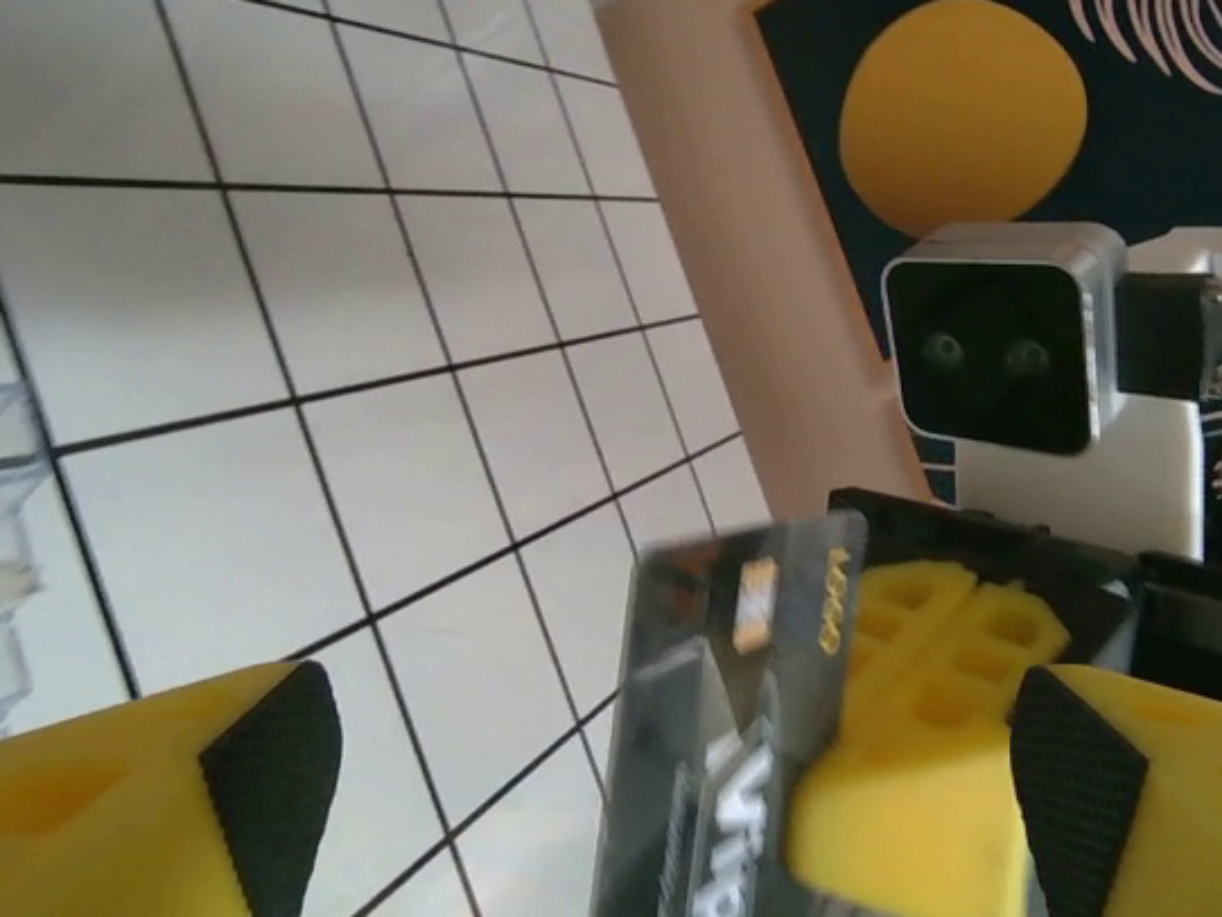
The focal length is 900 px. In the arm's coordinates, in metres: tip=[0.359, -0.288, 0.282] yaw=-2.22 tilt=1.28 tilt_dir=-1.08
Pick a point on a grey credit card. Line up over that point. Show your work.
Grey credit card: pixel (701, 735)
Going straight down, the gripper lands at: (628, 714)
Offset right in the picture ≈ 0.016 m
Offset up in the picture ≈ 0.001 m
Picture right, in the arm's axes = (cos(yaw), sin(yaw)) = (cos(-2.22), sin(-2.22)) = (-0.605, -0.797)
Picture up, in the arm's axes = (-sin(yaw), cos(yaw)) = (0.797, -0.605)
Move = offset right * picture right + offset up * picture up = 0.016 * (-0.605, -0.797) + 0.001 * (0.797, -0.605) = (-0.009, -0.013) m
Goal = tip + move = (0.359, -0.288) + (-0.009, -0.013) = (0.350, -0.301) m
Length of the move = sqrt((-0.009)^2 + (-0.013)^2) = 0.016 m
Lined up before the move (within 0.02 m)? 0.016 < 0.02, so yes
